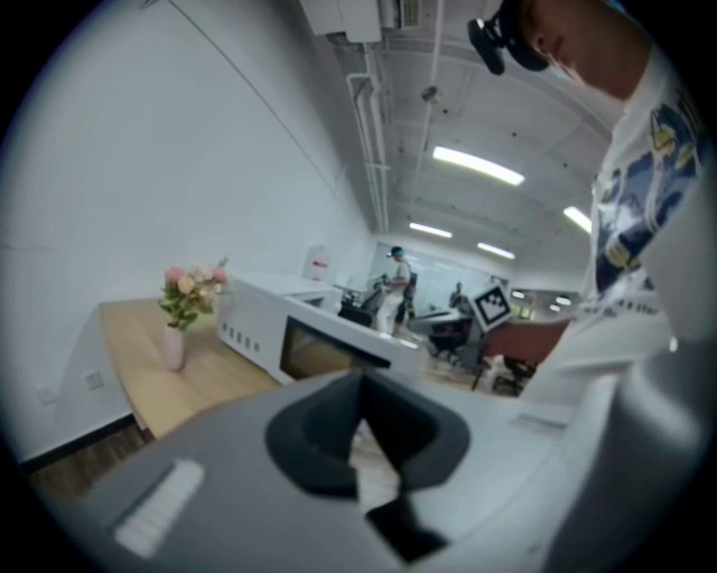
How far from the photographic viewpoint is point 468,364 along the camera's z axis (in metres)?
0.27

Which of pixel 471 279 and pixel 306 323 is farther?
pixel 471 279

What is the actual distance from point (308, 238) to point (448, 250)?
473.5 centimetres

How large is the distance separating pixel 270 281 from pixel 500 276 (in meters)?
6.62

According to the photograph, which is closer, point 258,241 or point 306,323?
point 306,323

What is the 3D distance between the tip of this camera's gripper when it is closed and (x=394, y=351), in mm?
211

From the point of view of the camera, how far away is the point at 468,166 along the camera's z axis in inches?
65.70

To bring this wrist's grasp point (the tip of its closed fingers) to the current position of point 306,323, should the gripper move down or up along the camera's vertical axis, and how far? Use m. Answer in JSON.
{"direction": "down", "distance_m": 0.033}

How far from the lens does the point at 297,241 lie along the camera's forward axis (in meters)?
1.81

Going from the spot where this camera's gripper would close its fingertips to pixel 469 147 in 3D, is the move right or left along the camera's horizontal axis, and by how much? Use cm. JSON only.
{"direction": "right", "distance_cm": 172.4}

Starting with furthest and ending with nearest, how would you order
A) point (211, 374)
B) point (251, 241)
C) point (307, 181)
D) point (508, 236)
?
point (508, 236) > point (307, 181) > point (251, 241) > point (211, 374)

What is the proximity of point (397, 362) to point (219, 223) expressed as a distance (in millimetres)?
1228

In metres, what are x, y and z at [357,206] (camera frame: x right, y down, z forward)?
(-0.032, -1.750, 3.470)

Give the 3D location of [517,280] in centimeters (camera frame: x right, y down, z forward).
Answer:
(548.7, -22.2, 463.0)

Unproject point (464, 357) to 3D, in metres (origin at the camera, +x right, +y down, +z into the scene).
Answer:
(0.192, 0.130, 0.268)

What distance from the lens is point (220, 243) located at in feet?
2.96

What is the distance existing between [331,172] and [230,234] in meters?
1.69

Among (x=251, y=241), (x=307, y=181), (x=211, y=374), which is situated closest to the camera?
(x=211, y=374)

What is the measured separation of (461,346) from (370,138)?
8.140ft

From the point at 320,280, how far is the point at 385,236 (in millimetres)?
3932

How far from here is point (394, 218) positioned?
538.6 centimetres

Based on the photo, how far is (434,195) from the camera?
4058 mm

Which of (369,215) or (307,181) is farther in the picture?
(369,215)

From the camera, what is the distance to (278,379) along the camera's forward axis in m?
0.42

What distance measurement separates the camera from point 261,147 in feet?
3.01

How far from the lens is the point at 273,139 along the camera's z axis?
0.98 m

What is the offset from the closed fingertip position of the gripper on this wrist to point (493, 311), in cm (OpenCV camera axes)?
(21.0, -1.3, 12.2)
